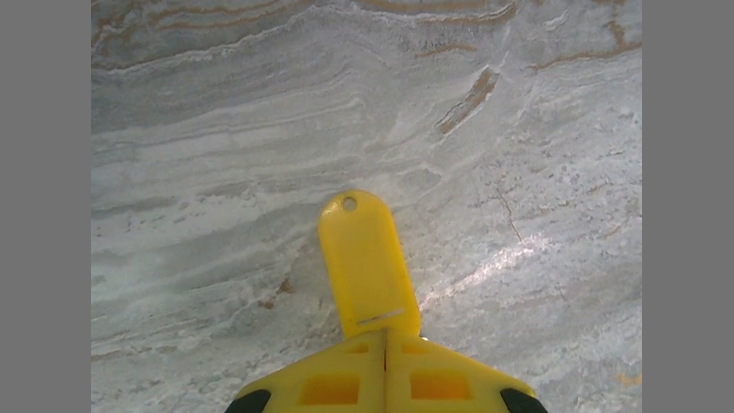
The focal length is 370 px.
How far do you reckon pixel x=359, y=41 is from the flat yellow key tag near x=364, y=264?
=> 6.3 cm
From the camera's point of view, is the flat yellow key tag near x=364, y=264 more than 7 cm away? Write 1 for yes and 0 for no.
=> 1
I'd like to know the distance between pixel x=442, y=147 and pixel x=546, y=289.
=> 5.9 cm
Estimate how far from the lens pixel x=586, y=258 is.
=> 12.1 cm
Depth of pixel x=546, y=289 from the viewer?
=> 12.0 cm
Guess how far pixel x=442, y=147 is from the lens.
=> 11.0 cm
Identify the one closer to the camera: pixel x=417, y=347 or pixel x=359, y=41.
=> pixel x=417, y=347
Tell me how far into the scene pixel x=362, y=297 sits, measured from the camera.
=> 10.6 cm
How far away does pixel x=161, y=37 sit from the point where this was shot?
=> 9.8 cm
